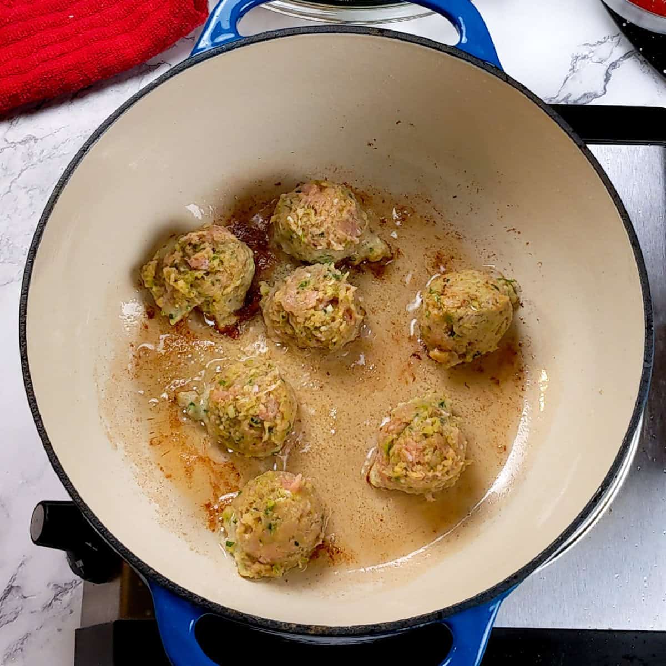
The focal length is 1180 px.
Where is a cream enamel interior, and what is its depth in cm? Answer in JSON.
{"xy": [413, 154], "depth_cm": 56.2}
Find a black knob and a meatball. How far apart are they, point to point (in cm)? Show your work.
Black knob: at (74, 540), depth ≈ 49.4 cm
Meatball: at (246, 407), depth ≈ 51.4 cm
Difference in the image plane ≈ 8.9 cm
Depth difference = 51.4 - 49.4 = 2.0 cm
Distance = √(difference in the image plane² + depth difference²) = √(8.9² + 2.0²) = 9.1 cm
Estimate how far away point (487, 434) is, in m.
0.548
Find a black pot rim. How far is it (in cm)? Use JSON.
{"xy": [368, 626], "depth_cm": 45.4}
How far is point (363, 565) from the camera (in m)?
0.530
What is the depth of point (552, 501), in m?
0.513
